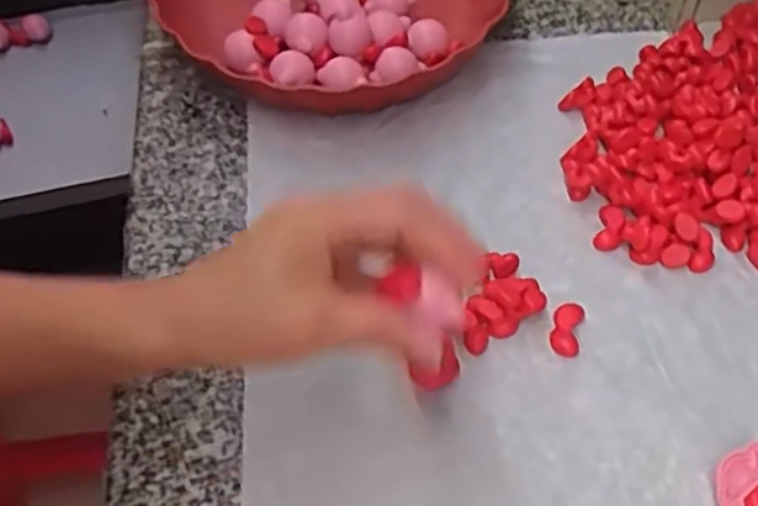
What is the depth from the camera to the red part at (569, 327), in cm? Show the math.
Opposite edges: (571, 302), (562, 357)
Actual span across the view ~ 3.0 cm
Span in pixels = sqrt((571 - 562)**2 + (357 - 302)**2) = 56 px
Focal length ~ 780 px
Distance from the camera = focal length * actual span / span in pixels = 780 * 3.0 / 56 = 41.8 cm
